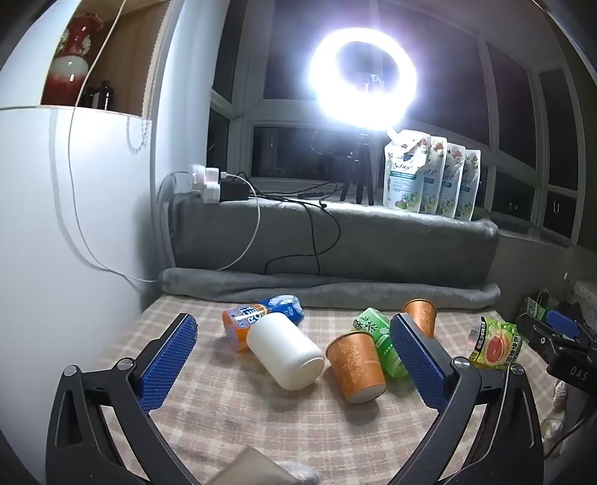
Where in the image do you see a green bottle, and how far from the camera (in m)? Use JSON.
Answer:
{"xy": [384, 345], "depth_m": 0.286}

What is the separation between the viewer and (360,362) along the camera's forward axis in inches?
9.78

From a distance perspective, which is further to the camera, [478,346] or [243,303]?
[243,303]

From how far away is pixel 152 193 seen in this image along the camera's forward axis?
1.479 feet

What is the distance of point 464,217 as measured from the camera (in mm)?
542

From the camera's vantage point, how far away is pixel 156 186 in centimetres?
45.2

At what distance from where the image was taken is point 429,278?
1.562ft

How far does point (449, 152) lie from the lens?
0.507m

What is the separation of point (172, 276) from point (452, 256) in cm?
63.9

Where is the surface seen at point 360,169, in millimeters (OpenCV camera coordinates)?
(151, -181, 492)

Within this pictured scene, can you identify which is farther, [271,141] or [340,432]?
[271,141]

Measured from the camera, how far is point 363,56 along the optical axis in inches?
17.49

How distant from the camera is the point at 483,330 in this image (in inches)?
10.11

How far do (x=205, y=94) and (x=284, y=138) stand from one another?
59.0cm

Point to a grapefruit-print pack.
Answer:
(494, 345)

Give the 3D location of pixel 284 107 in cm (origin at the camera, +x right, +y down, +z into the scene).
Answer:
(-5.1, -72.8, 102.6)

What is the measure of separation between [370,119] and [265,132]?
0.795 meters

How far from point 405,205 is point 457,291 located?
0.832 feet

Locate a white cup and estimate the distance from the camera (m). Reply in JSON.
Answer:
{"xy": [286, 351], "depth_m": 0.255}
